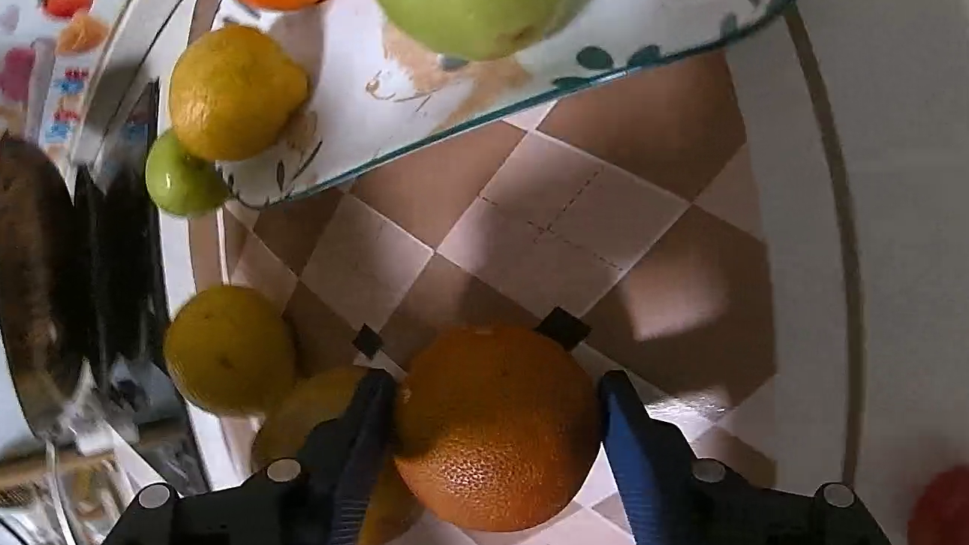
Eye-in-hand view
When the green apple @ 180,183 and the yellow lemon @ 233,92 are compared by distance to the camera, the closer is the yellow lemon.
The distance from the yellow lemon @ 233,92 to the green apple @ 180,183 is 0.08 m.
